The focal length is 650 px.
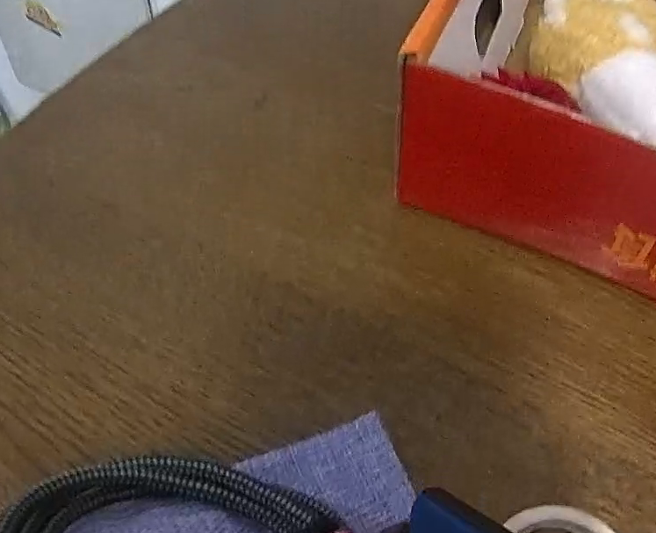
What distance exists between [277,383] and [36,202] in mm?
146

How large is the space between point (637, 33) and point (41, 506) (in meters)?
0.30

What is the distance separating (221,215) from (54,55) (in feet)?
3.11

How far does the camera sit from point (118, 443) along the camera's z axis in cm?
20.1

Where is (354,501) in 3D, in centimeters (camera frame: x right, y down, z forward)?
(0.9, 6.9, 18.6)

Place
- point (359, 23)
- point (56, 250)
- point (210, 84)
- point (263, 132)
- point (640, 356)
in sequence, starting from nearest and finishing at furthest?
point (640, 356) < point (56, 250) < point (263, 132) < point (210, 84) < point (359, 23)

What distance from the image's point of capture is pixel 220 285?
24.4cm

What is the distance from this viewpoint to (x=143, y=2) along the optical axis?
841mm

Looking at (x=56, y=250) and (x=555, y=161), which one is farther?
(x=56, y=250)

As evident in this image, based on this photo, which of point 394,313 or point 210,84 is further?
point 210,84

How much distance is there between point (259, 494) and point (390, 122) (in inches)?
7.68

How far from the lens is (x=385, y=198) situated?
27.3 centimetres

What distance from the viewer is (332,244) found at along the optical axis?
25.7cm

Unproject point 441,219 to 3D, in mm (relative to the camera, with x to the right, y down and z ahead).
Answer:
(47, -19, 265)

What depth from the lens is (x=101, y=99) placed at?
323 millimetres

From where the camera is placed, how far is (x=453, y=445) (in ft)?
0.67

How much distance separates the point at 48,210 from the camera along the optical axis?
0.891ft

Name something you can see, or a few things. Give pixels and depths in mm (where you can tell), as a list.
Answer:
- red cardboard box (594, 215): 224 mm
- coiled black braided cable (155, 487)
- white tape roll (559, 519)
